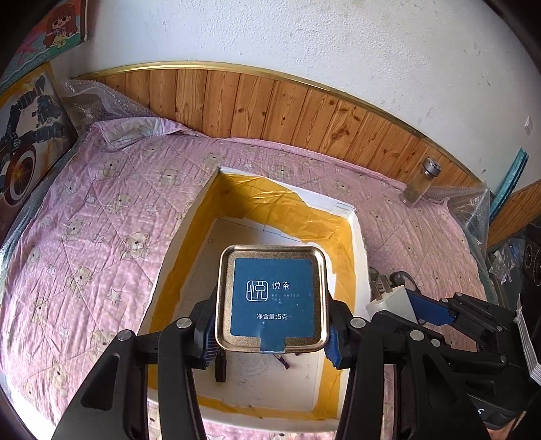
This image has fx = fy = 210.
> Now determine: the spot at pixel <386, 74> or the spot at pixel <344, 282>, which is farther from the camera?
1: the spot at pixel <386, 74>
2: the spot at pixel <344, 282>
1: the spot at pixel <386, 74>
> How far does the spot at pixel <160, 84> lie from the point of view of this shot?
1: 1356 mm
2: 761 mm
3: 240 mm
4: 427 mm
4: 427 mm
> depth from camera for the gold tea tin at pixel <272, 300>
1: 25 mm
2: 14 mm
3: 80 mm
4: 45 mm
3: 80 mm
> Would you say the white box at pixel <358, 244> lies more than 500 mm from where the camera is?
1: No
2: Yes
1: No
